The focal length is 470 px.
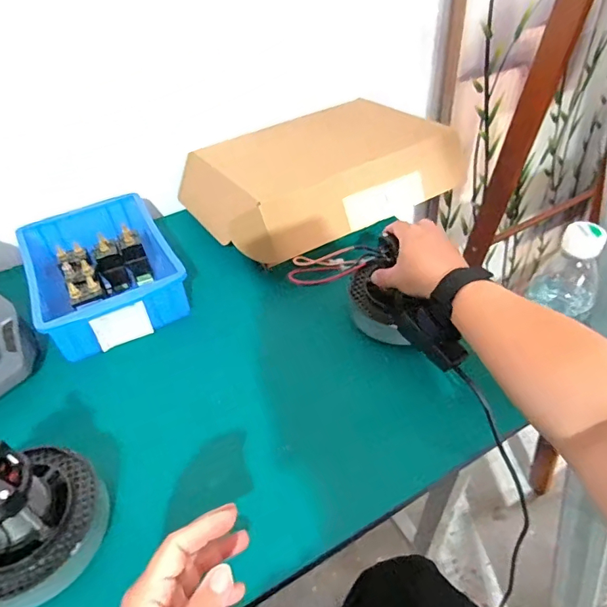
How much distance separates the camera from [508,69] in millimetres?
998

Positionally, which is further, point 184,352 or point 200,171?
point 200,171

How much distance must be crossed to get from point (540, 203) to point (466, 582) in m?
1.020

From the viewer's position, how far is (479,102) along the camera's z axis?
3.379 ft

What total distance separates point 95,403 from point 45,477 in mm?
137

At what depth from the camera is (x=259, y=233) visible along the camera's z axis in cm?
61.6

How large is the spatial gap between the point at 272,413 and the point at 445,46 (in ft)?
2.673

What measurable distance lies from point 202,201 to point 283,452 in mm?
393

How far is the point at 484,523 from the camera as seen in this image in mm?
1111

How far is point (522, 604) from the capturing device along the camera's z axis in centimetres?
95.3

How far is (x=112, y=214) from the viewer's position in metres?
0.711

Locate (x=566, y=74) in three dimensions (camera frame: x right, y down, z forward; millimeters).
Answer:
(637, -555, 1127)

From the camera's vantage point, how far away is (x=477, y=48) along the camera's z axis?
0.946 metres

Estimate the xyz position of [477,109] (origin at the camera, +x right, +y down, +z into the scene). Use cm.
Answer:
(38.9, -43.5, 104.2)

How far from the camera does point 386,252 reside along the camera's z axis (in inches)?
20.74

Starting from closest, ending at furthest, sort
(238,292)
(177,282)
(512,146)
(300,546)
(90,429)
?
(300,546), (90,429), (177,282), (238,292), (512,146)

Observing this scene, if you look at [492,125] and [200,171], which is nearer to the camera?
[200,171]

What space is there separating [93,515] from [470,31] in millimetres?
1023

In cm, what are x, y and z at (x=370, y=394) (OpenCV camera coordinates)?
(7.5, 10.2, 52.3)

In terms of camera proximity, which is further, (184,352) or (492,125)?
(492,125)

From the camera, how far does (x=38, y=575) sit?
1.209 feet

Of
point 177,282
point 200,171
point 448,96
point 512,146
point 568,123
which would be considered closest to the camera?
point 177,282

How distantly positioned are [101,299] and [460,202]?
3.032ft
